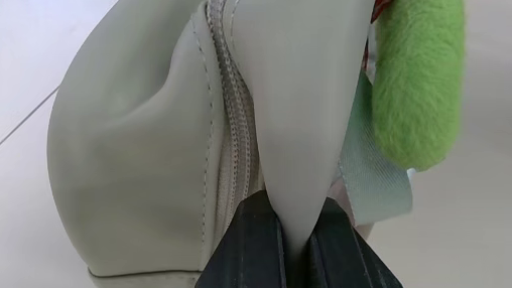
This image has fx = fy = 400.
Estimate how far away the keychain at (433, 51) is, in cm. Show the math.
Physical size ≈ 2.2 cm
Endpoints: (378, 51), (464, 51)
Size in the image = 464 − 378 = 86 px
Distance = focal length × physical size ÷ size in the image = 400 × 2.2 ÷ 86 = 10.2 cm
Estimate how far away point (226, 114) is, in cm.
9.4
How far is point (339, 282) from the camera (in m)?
0.065
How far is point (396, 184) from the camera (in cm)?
11.9
